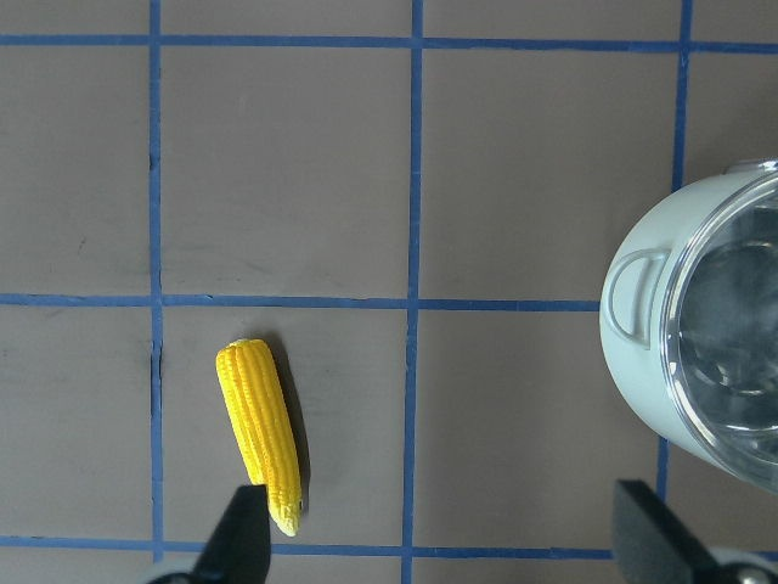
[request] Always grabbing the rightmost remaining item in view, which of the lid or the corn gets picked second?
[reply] the corn
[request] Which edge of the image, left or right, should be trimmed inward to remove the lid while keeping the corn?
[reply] right
